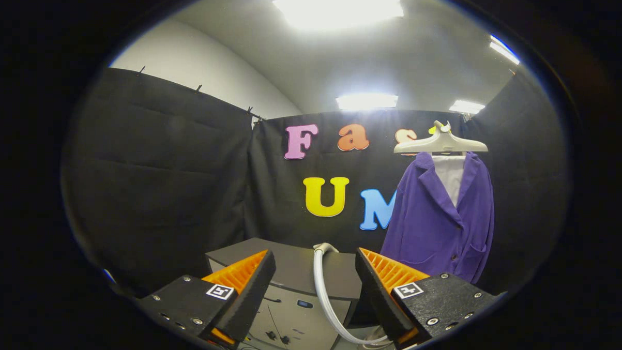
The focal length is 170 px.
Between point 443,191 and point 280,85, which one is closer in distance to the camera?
point 443,191

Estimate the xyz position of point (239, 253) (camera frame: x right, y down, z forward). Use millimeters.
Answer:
(-285, 350, 559)

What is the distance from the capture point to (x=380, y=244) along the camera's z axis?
930mm

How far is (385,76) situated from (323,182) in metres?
2.21

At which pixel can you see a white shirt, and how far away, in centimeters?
(451, 175), 42.4 centimeters

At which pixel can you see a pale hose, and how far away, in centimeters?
(324, 291), 29.2 centimeters

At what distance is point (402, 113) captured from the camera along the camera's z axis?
1131 mm

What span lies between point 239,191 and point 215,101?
0.81 metres

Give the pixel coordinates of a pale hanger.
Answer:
(440, 143)

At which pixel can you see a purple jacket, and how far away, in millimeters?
(436,219), 404 millimeters

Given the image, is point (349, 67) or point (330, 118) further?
point (349, 67)

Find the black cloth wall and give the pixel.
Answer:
[160, 183]

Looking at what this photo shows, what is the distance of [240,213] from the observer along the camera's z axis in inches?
43.00

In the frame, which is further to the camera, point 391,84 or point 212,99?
point 391,84

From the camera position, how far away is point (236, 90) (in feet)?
4.80

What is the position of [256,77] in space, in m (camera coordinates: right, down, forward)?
(-0.718, -1.469, 1.783)

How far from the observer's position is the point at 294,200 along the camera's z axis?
3.788 feet

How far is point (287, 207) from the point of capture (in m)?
1.14

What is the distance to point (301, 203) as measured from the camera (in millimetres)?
1152

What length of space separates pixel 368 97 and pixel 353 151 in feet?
7.54

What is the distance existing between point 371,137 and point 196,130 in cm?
119.8

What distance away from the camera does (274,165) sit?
3.974 ft

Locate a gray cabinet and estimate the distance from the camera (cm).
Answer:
(294, 291), 33.3 cm
